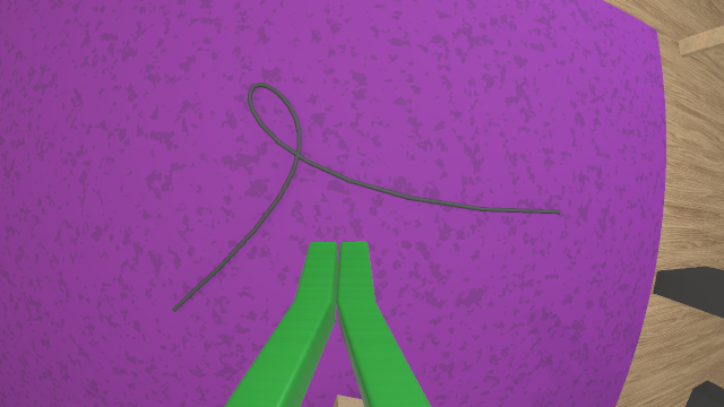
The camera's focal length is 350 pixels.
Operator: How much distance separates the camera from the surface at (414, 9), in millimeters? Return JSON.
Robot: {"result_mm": 283}
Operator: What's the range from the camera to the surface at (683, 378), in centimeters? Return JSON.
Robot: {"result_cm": 139.5}
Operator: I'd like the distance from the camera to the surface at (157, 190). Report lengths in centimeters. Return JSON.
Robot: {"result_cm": 26.8}
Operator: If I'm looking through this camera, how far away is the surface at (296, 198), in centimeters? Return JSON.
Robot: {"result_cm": 28.3}
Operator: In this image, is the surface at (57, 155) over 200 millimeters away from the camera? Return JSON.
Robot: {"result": true}
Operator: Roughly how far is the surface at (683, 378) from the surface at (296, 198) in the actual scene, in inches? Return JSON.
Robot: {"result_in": 107.9}
